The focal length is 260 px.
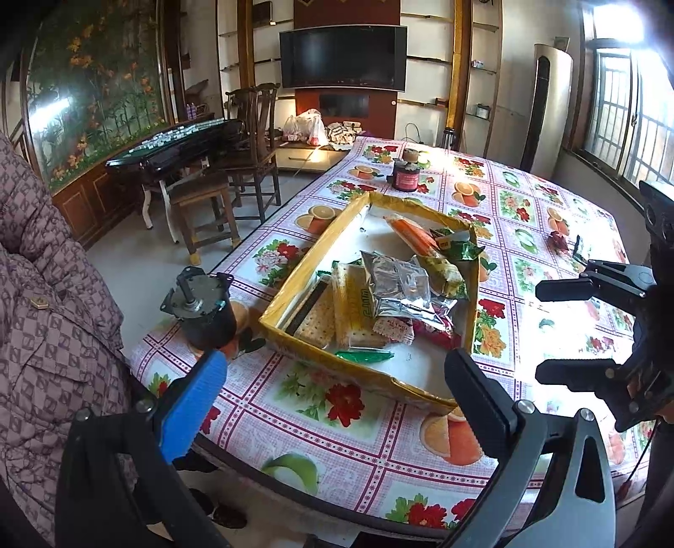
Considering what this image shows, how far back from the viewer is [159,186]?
1454 millimetres

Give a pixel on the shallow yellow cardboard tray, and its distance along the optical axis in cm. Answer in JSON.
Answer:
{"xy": [294, 274], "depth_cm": 25.8}

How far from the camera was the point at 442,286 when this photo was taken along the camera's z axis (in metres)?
0.251

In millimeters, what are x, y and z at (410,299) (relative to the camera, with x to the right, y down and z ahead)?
(63, 18, 207)

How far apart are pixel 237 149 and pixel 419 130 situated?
1669mm

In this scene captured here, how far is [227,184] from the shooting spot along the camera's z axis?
128.9 cm

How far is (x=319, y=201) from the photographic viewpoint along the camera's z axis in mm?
455

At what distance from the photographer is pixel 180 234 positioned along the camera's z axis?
1663mm

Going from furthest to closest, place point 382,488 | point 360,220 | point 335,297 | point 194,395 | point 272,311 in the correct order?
point 360,220 → point 335,297 → point 272,311 → point 382,488 → point 194,395

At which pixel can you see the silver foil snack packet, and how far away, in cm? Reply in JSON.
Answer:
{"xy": [398, 287], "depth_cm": 21.9}

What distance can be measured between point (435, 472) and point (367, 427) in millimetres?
70

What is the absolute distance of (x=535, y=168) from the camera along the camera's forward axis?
4.953ft

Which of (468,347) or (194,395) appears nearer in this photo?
(194,395)

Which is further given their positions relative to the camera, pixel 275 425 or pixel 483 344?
pixel 483 344

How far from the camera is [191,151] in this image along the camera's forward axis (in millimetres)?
1327

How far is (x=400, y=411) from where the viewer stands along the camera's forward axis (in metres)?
0.195

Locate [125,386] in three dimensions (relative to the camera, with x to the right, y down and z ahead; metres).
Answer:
(-0.241, 0.124, 0.205)

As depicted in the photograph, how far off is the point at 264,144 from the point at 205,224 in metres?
0.714

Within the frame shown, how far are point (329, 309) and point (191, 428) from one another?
19.5 cm
